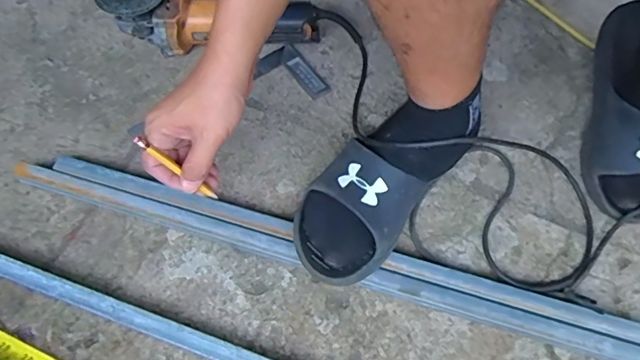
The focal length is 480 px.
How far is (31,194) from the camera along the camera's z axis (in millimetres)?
568

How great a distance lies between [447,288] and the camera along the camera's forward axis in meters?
0.503

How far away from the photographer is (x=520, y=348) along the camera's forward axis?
49.9cm

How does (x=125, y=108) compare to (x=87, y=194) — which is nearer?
(x=87, y=194)

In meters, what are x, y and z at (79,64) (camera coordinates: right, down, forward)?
(-0.332, -0.160, 0.663)

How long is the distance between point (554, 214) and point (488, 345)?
0.593ft

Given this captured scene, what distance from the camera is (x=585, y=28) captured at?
2.279ft

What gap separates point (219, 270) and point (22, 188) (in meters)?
0.262

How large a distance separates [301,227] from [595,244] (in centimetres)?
33.7

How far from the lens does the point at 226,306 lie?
0.513 meters

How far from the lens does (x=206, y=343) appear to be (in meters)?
0.475

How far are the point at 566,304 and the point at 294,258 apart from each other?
290mm

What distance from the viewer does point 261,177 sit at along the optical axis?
58.8cm

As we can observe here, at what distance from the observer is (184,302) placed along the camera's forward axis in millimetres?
514

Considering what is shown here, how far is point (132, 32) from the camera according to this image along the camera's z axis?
630 millimetres

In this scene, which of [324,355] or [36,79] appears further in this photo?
[36,79]

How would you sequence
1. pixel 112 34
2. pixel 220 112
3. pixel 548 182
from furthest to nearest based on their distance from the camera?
1. pixel 112 34
2. pixel 548 182
3. pixel 220 112

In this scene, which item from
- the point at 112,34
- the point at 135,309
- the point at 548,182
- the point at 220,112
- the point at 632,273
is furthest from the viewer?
the point at 112,34

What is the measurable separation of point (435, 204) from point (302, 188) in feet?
0.531

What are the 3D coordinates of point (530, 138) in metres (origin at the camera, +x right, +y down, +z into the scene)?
(0.273, -0.054, 0.624)

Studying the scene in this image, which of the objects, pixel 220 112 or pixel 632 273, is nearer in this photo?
pixel 220 112

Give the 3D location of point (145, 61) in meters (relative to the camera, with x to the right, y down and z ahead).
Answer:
(-0.243, -0.165, 0.668)

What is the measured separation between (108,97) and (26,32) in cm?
17.3
